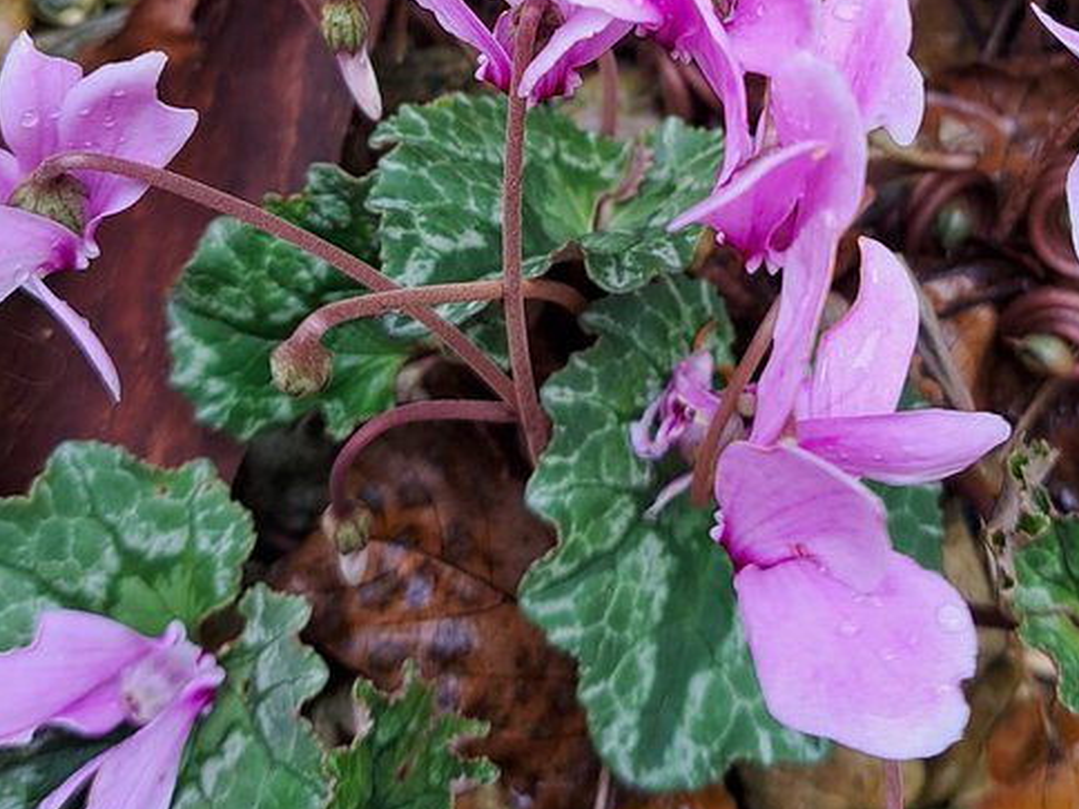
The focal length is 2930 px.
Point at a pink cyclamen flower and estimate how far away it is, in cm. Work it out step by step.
Pixel: (837, 542)
Edges: (859, 749), (863, 241)
Size in pixels = √((863 - 859)² + (749 - 241)²) = 508 px
Physical size ≈ 3.5 cm
Distance = focal length · physical size / size in pixels = 2930 · 3.5 / 508 = 20.2 cm
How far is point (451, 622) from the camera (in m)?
0.275
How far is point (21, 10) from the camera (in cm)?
33.1
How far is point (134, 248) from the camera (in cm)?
29.2
